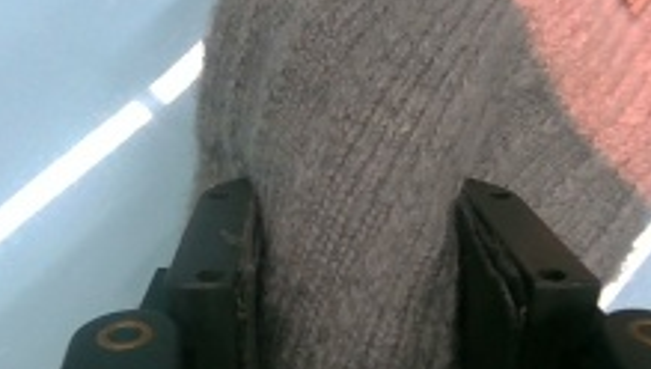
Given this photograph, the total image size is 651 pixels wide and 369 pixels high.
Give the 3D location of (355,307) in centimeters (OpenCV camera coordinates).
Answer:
(0.4, 1.7, 8.9)

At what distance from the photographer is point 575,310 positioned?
0.253 ft

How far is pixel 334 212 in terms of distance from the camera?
0.093m

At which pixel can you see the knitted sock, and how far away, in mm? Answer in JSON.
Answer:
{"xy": [381, 185], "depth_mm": 93}

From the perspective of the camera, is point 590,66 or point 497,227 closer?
point 497,227

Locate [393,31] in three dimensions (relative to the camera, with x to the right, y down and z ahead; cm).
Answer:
(1.0, -2.3, 10.1)

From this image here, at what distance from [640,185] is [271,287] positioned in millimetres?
71

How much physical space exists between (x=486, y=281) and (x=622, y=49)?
56 millimetres

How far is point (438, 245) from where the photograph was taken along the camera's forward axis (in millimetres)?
94

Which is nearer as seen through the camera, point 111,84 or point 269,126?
point 269,126

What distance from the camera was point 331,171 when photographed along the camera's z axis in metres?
0.094

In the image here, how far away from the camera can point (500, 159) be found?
112 mm

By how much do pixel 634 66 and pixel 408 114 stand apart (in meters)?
0.048

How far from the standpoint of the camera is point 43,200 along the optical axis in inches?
5.64

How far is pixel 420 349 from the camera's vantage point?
0.090 meters

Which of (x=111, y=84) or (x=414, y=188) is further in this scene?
(x=111, y=84)

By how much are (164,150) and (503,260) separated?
0.088 meters

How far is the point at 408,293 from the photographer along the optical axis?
0.090m
